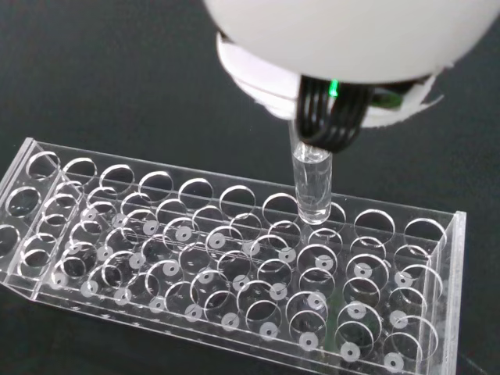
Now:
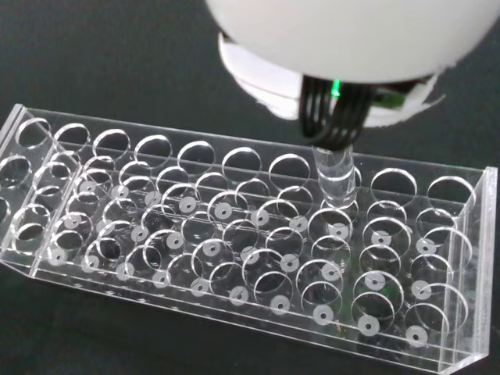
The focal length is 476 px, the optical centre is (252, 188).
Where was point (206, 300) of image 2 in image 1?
[199, 326]
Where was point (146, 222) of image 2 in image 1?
[145, 250]
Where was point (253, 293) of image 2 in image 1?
[244, 320]
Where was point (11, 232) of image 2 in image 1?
[19, 258]
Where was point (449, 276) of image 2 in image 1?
[423, 308]
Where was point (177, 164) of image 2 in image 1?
[178, 197]
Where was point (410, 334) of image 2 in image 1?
[388, 361]
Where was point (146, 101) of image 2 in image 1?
[147, 135]
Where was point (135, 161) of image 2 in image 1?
[137, 193]
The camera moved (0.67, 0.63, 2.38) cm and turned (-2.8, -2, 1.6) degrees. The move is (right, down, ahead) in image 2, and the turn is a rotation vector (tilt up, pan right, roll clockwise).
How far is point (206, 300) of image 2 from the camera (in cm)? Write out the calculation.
In image 1: (199, 326)
Lens distortion: small
Without the rotation = (199, 326) rotated by (2.8, 2, -1.6) degrees = (220, 302)
Parallax in x = 220 - 206 = 14 px
Pixels from centre = 220 - 252 = -32 px
Depth = (focal length × move right - pixels from centre × move ahead) / parallax = (476 × 0.67 - (-32) × 2.38) / 14 = (318.92 - (-76.16)) / 14 = 395.08 / 14 = 28.2 cm
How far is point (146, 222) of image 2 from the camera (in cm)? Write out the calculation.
In image 1: (145, 250)
Lens distortion: small
Without the rotation = (145, 250) rotated by (2.8, 2, -1.6) degrees = (164, 229)
Parallax in x = 164 - 146 = 18 px
Pixels from centre = 164 - 252 = -88 px
Depth = (focal length × move right - pixels from centre × move ahead) / parallax = (476 × 0.67 - (-88) × 2.38) / 18 = (318.92 - (-209.44)) / 18 = 528.36 / 18 = 29.4 cm
